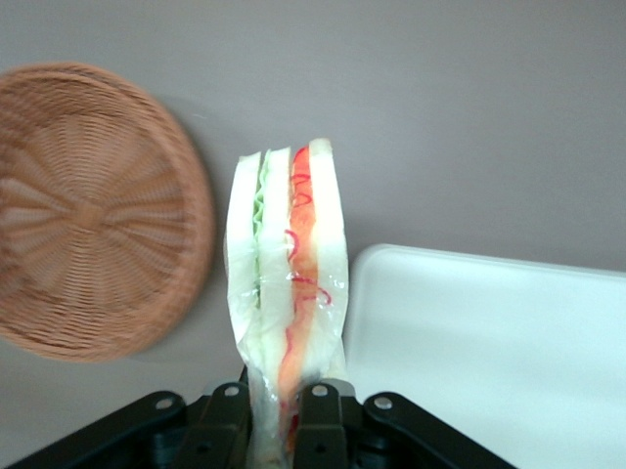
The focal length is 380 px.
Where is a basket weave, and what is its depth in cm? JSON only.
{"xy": [108, 222], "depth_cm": 40.9}
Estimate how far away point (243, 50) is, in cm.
39.2
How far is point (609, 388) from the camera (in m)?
0.400
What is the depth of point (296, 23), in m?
0.385
